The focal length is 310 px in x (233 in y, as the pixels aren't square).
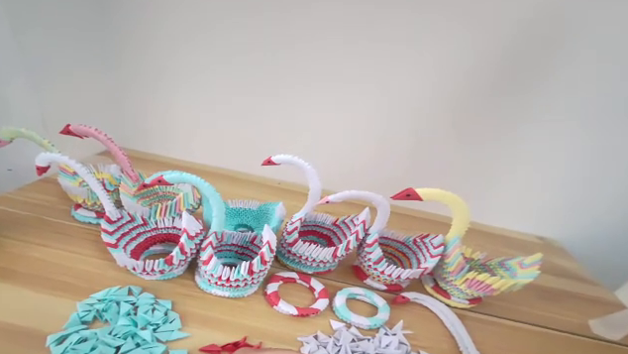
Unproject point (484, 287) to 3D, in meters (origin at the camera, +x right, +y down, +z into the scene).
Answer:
(0.256, 0.220, 0.473)

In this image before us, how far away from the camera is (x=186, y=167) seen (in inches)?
26.32

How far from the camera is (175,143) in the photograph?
655mm

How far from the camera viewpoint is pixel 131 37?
610mm

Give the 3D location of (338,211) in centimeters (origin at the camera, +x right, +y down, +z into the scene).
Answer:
(5.6, 10.6, 73.3)

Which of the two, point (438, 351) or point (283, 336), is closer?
point (283, 336)

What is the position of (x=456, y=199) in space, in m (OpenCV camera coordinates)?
(0.203, 0.047, 0.482)

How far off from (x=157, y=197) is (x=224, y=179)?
0.209 meters

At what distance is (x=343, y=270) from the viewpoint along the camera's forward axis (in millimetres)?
537

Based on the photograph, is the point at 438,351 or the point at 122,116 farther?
the point at 122,116

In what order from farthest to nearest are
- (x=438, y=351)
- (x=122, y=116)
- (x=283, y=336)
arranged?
1. (x=122, y=116)
2. (x=438, y=351)
3. (x=283, y=336)

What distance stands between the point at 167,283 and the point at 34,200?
1.162ft

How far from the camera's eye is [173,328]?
31.4cm

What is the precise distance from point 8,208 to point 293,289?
0.526 metres

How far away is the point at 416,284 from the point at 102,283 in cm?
49.8

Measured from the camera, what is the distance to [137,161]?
65.8cm

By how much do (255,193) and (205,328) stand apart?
459 millimetres

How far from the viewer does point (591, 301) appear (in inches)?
24.71

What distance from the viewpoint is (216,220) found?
37.9cm

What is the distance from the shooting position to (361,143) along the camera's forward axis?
73.3 centimetres

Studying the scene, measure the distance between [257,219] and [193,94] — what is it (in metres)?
0.351

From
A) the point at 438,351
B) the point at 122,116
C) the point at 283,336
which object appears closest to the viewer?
the point at 283,336
